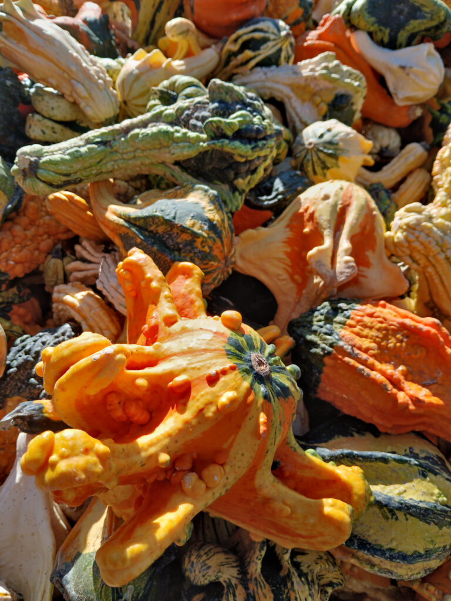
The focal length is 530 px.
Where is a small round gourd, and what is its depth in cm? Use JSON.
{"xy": [330, 151], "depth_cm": 41.6}
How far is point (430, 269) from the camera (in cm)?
38.3
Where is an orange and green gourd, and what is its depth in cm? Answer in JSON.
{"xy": [182, 429], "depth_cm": 26.2}
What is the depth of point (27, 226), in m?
0.39
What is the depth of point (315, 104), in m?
0.45
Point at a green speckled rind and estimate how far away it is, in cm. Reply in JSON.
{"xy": [165, 142], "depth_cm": 36.4}
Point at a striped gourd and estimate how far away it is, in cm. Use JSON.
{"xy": [256, 47], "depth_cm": 44.3}
